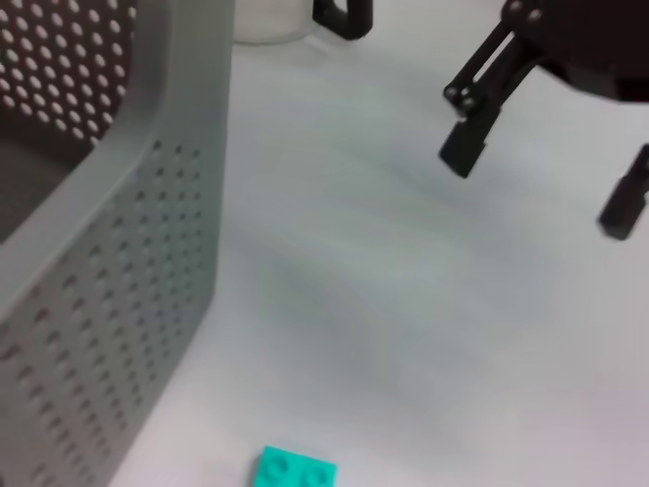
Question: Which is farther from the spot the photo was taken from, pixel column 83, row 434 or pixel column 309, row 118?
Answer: pixel column 309, row 118

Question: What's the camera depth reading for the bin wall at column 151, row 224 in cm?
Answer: 17.8

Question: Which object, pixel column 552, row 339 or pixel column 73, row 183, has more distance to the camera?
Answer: pixel column 552, row 339

